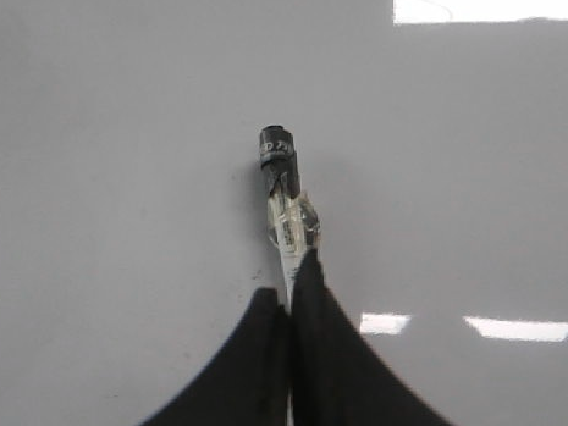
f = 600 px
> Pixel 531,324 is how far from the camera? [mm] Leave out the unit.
334
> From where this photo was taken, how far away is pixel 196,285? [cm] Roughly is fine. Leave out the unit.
35
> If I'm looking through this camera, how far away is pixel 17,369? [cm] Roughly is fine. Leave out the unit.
34
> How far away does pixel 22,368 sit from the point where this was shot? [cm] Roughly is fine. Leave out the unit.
34
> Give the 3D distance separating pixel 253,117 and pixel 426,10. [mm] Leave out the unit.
132
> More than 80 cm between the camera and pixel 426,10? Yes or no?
No.
